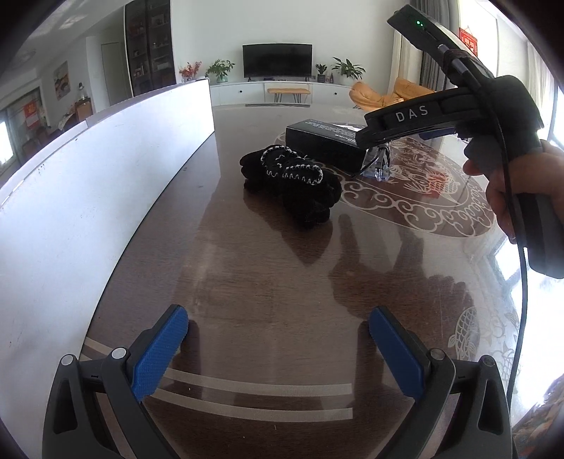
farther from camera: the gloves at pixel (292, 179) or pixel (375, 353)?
The gloves at pixel (292, 179) lies farther out.
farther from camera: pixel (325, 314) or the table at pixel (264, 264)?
The table at pixel (264, 264) lies farther out.
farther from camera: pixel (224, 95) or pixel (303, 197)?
Pixel (224, 95) lies farther out.
